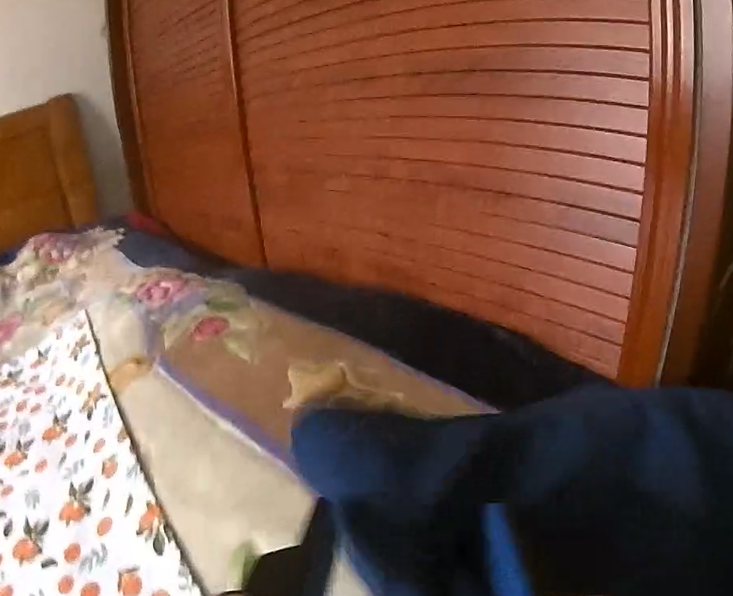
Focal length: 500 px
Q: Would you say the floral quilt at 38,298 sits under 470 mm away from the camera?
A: No
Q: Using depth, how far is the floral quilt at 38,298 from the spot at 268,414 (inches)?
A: ~37.9 in
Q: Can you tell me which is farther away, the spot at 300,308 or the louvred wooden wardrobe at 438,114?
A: The farther one is the spot at 300,308.
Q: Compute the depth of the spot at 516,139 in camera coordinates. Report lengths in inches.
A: I'd estimate 16.1 in.
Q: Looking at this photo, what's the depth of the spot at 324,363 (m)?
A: Its depth is about 0.489 m.
